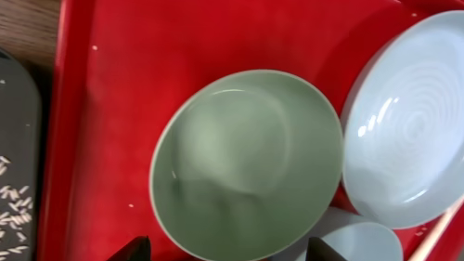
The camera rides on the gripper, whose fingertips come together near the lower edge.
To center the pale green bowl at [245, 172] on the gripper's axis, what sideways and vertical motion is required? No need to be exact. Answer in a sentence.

The alignment correction needed for the pale green bowl at [245, 172] in the gripper's own frame is 0.01m to the right and 0.04m down.

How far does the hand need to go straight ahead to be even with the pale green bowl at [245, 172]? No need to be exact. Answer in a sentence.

Only counting the approach direction, the pale green bowl is forward of the fingertip plane by 0.12m.

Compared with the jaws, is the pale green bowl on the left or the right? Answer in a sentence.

With the gripper as reference, the pale green bowl sits to the right.

